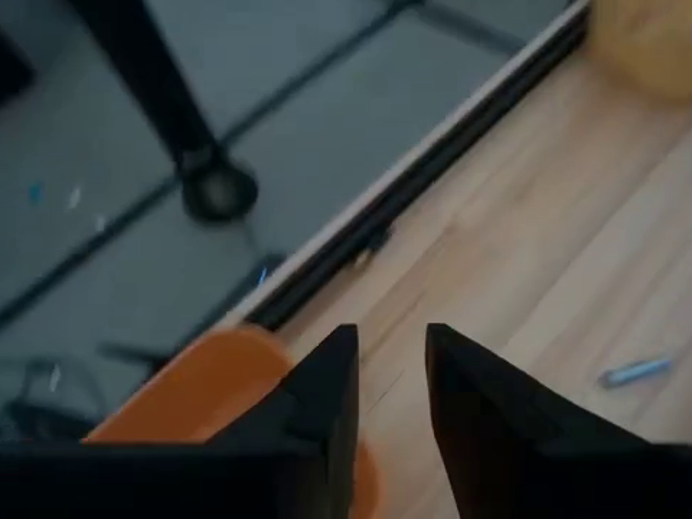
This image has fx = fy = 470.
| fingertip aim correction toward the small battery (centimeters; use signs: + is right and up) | [18.6, -11.6] |
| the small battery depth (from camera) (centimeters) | 30.8 |
